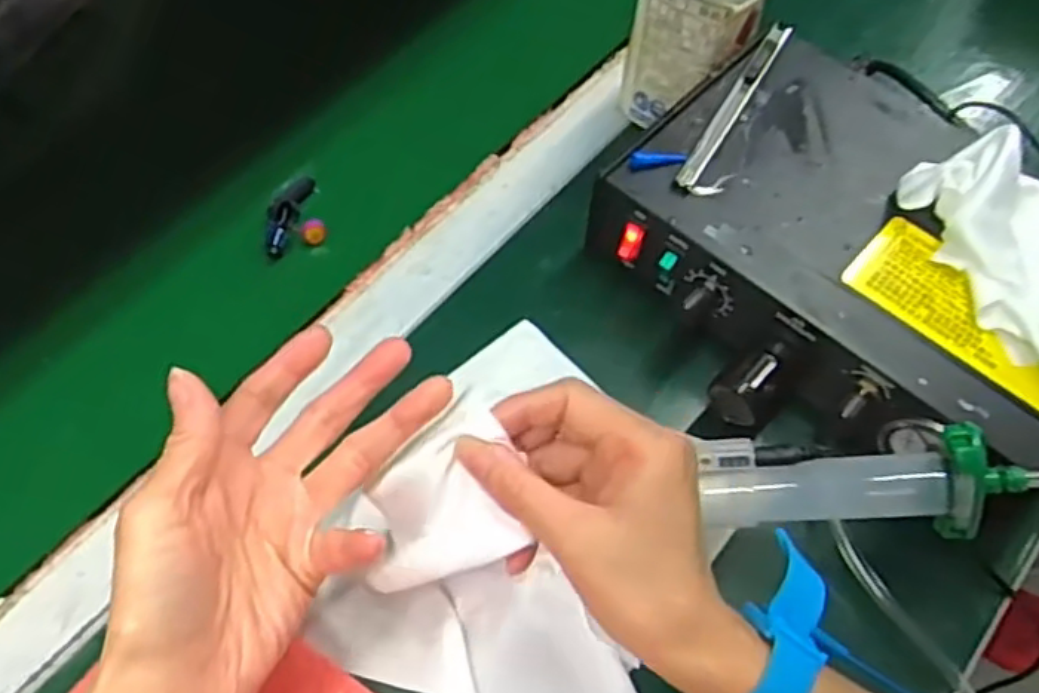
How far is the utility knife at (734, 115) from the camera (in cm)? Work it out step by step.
Edge pixels: (789, 26), (692, 195)
Actual size parallel to the image plane ≈ 9.7 cm
Size in pixels = √((789 − 692)² + (195 − 26)²) = 195 px
Focal length ≈ 860 px
Distance from the camera = focal length × actual size / size in pixels = 860 × 9.7 / 195 = 42.8 cm
